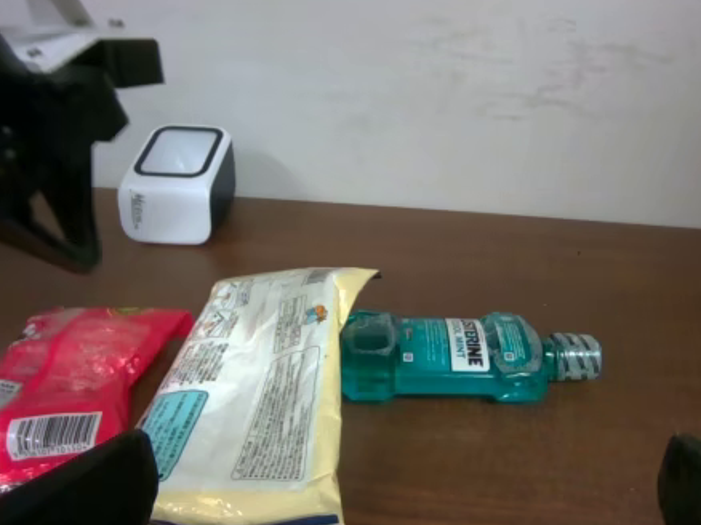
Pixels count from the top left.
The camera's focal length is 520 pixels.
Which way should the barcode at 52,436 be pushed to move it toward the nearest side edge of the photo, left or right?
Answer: Left
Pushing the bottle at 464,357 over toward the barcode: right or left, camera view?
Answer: Left
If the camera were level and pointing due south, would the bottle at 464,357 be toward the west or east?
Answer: West
